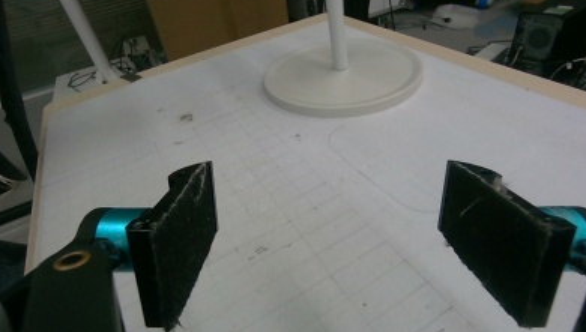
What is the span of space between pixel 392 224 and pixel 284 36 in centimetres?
45.9

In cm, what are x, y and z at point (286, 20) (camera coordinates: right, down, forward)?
(-4.1, -87.6, 196.8)

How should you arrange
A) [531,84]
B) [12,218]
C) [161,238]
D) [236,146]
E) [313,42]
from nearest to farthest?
[161,238], [236,146], [531,84], [313,42], [12,218]

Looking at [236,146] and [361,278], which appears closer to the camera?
[361,278]

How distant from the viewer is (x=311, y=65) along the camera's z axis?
0.46 m

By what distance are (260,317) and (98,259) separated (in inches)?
6.45

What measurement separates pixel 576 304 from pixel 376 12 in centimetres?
239.0

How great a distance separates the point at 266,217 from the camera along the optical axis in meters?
0.27

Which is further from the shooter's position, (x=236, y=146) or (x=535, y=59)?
(x=535, y=59)

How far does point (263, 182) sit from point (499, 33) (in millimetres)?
2360

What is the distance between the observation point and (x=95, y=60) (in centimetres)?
205.0

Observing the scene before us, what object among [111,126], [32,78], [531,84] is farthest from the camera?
[32,78]

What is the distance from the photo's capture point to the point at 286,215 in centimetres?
26.7

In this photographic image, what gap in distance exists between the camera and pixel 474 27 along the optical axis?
7.140 feet

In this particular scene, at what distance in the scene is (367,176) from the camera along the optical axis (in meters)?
0.29

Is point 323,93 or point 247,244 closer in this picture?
point 247,244

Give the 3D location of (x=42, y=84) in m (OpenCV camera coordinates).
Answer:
(-1.873, -0.607, 2.442)

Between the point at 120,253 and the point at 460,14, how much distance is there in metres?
2.70

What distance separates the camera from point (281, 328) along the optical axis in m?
0.20

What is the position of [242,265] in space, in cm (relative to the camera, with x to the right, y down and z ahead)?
(-3.6, 7.2, 23.6)

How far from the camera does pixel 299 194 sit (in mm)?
283

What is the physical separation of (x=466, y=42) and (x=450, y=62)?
1916 mm

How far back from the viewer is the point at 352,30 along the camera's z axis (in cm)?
57.8
